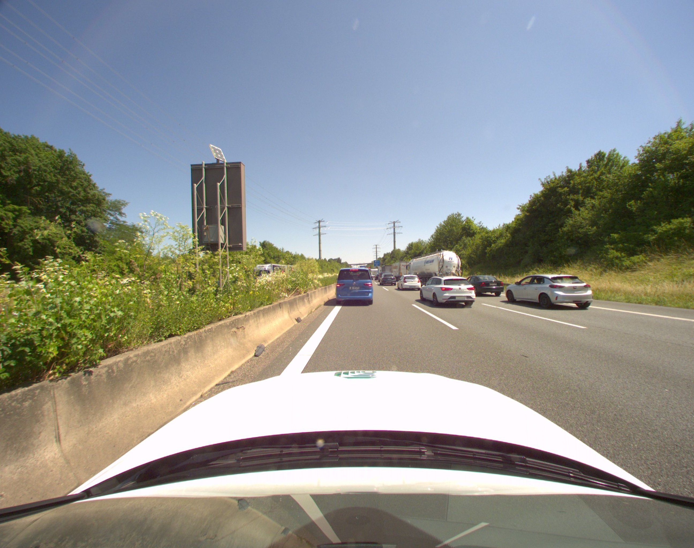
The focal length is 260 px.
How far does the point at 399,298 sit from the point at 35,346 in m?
15.6

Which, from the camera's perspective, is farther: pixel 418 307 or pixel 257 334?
pixel 418 307

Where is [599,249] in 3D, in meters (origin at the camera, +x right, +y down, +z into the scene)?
(20.81, -1.89, 21.87)

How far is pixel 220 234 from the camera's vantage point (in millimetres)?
5934

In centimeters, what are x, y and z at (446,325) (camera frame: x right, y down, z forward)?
(276, 153, 758)

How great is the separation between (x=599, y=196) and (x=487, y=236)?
17.5 metres

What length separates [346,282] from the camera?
12.7 meters

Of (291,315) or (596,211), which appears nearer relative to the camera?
(291,315)

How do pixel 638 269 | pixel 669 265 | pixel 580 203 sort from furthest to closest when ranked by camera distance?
pixel 580 203 > pixel 638 269 > pixel 669 265

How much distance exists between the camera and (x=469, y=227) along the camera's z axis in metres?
57.6

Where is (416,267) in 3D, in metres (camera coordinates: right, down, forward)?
(8.40, -0.60, 33.75)

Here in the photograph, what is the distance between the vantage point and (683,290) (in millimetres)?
11699

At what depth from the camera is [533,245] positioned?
99.2 feet

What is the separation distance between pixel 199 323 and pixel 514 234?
3901 cm

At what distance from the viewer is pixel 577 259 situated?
24104mm

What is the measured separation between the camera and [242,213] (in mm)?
6245

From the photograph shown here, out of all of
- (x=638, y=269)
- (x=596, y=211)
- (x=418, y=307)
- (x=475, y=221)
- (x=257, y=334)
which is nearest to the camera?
(x=257, y=334)

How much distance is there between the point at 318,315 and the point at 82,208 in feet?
161

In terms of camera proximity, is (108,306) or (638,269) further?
(638,269)

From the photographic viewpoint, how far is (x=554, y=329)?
6946mm

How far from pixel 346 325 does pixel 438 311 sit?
446 centimetres

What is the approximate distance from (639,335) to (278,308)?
8708 millimetres

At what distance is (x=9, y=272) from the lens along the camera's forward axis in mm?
1891
